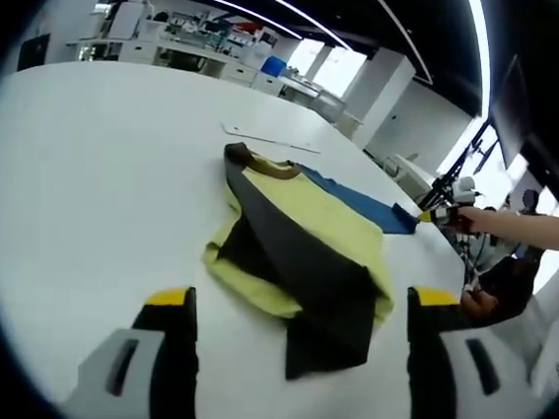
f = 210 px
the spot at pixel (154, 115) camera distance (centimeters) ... 33.3
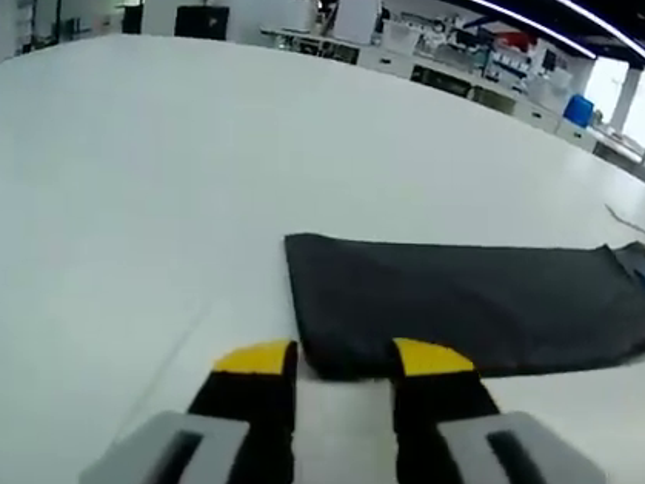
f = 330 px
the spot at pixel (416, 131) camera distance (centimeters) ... 43.2
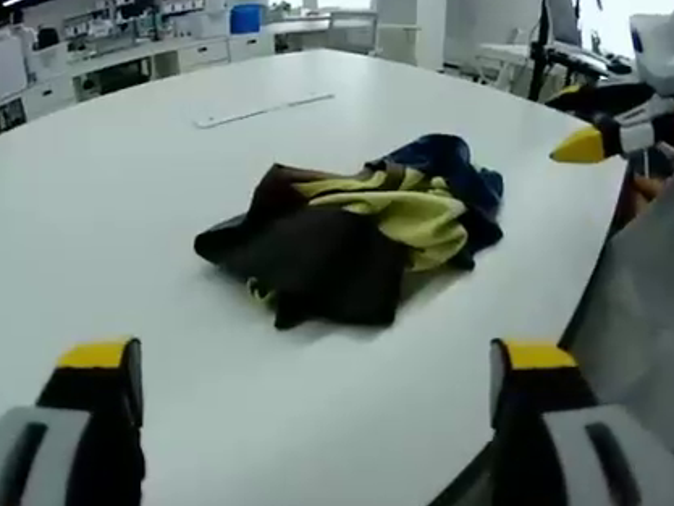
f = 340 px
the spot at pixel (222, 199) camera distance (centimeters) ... 35.3
